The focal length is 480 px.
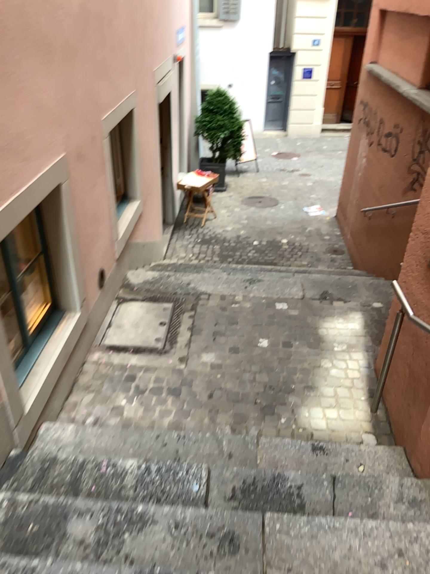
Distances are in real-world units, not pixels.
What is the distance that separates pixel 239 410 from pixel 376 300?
192 centimetres

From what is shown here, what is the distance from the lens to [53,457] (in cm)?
246

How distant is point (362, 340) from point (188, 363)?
4.62 feet

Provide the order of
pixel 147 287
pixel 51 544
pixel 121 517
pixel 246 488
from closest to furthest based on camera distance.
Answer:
pixel 51 544
pixel 121 517
pixel 246 488
pixel 147 287

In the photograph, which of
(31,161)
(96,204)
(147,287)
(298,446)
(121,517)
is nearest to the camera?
(121,517)

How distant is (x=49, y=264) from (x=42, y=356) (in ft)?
2.18

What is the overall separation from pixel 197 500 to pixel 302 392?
1.32 m

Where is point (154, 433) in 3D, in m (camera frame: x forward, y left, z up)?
(2.81, 0.35, -0.89)

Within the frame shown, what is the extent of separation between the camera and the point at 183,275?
4.75m

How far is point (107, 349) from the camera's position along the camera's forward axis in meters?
3.65

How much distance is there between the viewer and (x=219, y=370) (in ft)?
11.5

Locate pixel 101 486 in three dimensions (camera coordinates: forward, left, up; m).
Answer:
(2.23, 0.53, -0.95)

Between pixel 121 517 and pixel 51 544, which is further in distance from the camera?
pixel 121 517

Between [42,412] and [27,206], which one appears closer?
[27,206]

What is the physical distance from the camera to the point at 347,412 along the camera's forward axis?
10.2 ft

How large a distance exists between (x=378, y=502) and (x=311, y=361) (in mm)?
1444

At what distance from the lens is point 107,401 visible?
3.14 meters

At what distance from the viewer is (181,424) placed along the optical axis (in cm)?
297

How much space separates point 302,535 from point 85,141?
2.71 metres

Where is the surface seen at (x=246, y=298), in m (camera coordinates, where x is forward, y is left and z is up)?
(4.39, -0.29, -0.16)

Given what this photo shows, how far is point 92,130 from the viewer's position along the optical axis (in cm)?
343

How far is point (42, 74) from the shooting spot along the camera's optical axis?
251cm

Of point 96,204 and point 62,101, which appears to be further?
point 96,204
